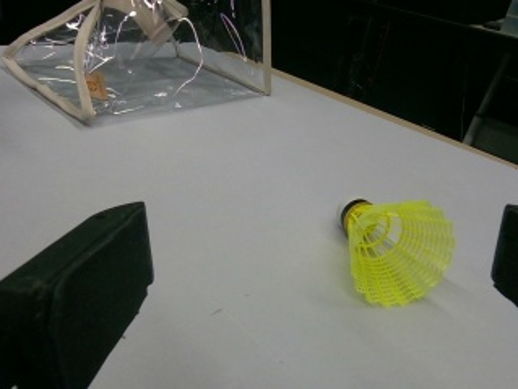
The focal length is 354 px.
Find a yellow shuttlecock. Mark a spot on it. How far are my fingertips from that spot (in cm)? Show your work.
Where the fingertips would meet: at (319, 220), depth ≈ 11.2 cm
Yellow shuttlecock: at (393, 249), depth ≈ 23.5 cm
Ahead = object depth - fingertip depth = 23.5 - 11.2 = 12.3 cm
Right of the fingertips ≈ 6.0 cm
Down from the fingertips ≈ 2.9 cm
Total distance = sqrt(ahead^2 + right^2 + down^2) = sqrt(12.3^2 + 6.0^2 + 2.9^2) = 14.0 cm
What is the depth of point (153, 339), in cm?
16.4
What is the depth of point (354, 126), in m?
0.45
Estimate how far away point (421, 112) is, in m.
1.80
